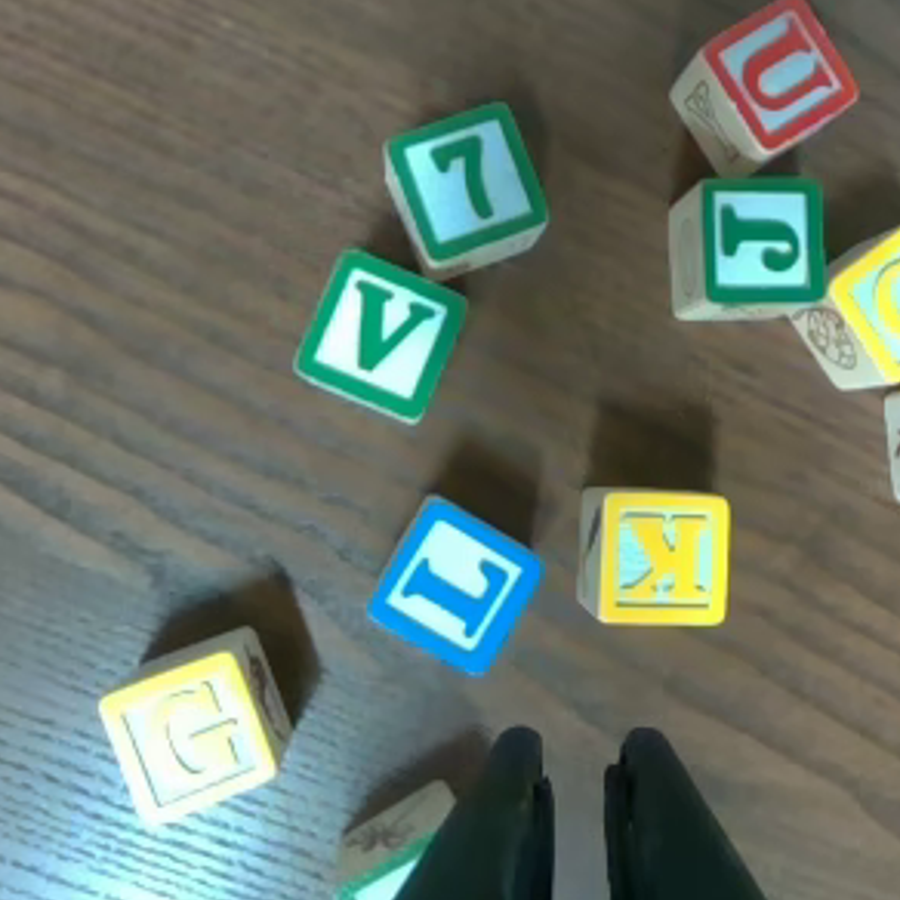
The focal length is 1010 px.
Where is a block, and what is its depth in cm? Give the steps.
Pixel: (765, 87)
Edges: (691, 130), (830, 44)
Size in the image = √((830 - 691)² + (130 - 44)²) = 163 px
Real size ≈ 3.9 cm
Distance from the camera = focal length · real size / size in the image = 1010 · 3.9 / 163 = 24.2 cm
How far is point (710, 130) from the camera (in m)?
0.253
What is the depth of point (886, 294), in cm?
24.1
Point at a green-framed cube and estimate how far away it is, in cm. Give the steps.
Pixel: (383, 334)
Edges: (354, 399), (409, 272)
Size in the image = √((409 - 354)² + (399 - 272)²) = 138 px
Real size ≈ 3.1 cm
Distance from the camera = focal length · real size / size in the image = 1010 · 3.1 / 138 = 22.7 cm
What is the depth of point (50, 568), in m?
0.237
